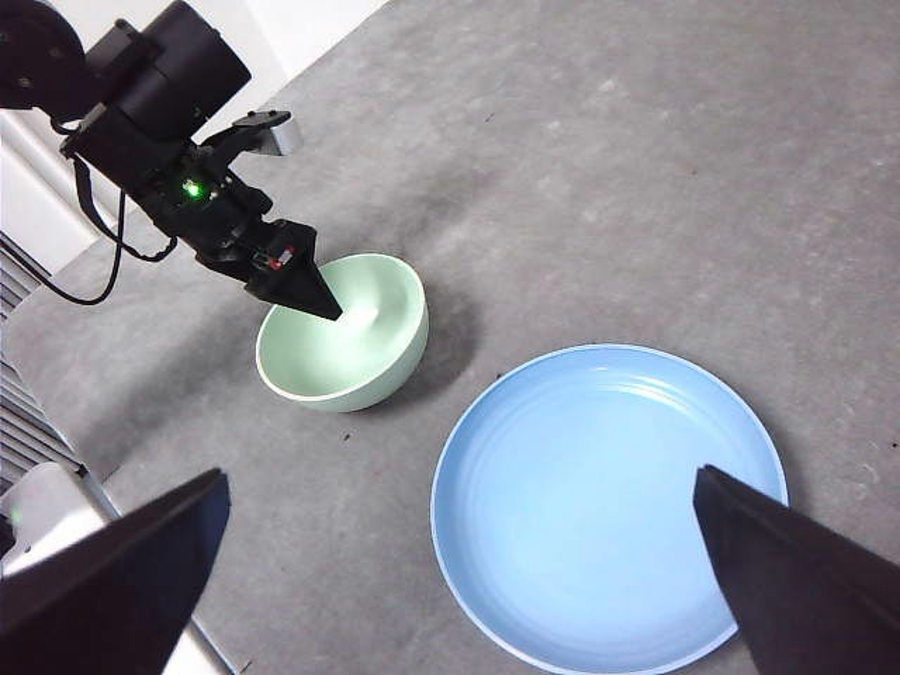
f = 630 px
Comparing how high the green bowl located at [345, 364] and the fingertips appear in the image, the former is higher.
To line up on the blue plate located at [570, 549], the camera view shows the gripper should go down.
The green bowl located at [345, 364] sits 396 millimetres from the gripper's fingertips.
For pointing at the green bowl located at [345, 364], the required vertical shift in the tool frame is down.
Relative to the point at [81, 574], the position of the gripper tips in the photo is higher.
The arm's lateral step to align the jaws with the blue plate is 62 millimetres right.
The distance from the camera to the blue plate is 367 millimetres.
